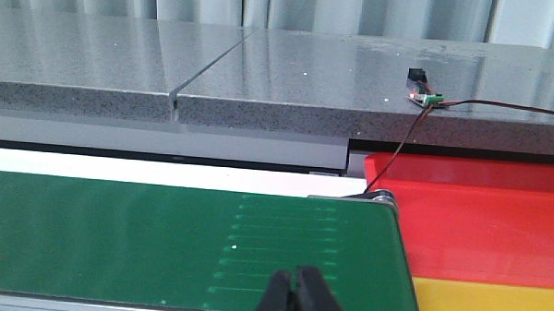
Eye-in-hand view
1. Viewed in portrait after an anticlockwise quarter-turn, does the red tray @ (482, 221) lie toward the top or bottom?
top
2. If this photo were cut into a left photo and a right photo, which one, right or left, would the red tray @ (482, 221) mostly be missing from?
left
